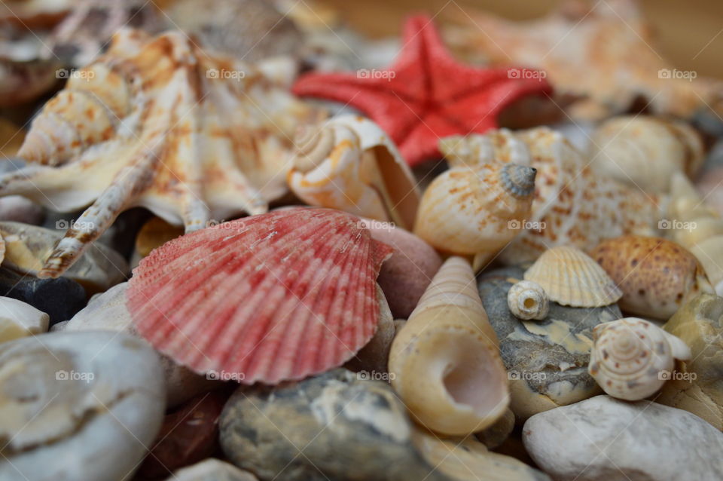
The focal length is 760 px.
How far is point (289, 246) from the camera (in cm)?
12.8
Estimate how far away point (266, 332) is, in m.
0.117
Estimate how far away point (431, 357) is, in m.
0.114
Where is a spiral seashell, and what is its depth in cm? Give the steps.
Position in the image: (450, 356)
Opposite edges: (444, 263), (455, 433)
Span in pixels = √((455 - 444)² + (433 - 263)²) = 170 px
Physical span ≈ 2.6 cm
Distance = focal length × physical span / span in pixels = 760 × 2.6 / 170 = 11.6 cm
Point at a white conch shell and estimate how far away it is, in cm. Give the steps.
Position in the image: (560, 192)
Opposite edges: (446, 138), (652, 234)
Span in pixels = √((652 - 446)² + (234 - 138)²) = 227 px
Physical span ≈ 5.0 cm
Distance = focal length × physical span / span in pixels = 760 × 5.0 / 227 = 16.7 cm
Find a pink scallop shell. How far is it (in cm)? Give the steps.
Position in the image: (263, 294)
Opposite edges: (129, 310), (376, 278)
Span in pixels = √((376 - 129)² + (310 - 278)²) = 249 px
Physical span ≈ 4.0 cm
Distance = focal length × physical span / span in pixels = 760 × 4.0 / 249 = 12.2 cm
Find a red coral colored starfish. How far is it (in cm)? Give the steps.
Position in the image: (425, 92)
Opposite edges: (292, 90), (550, 92)
Span in pixels = √((550 - 292)² + (92 - 90)²) = 258 px
Physical span ≈ 6.9 cm
Distance = focal length × physical span / span in pixels = 760 × 6.9 / 258 = 20.3 cm
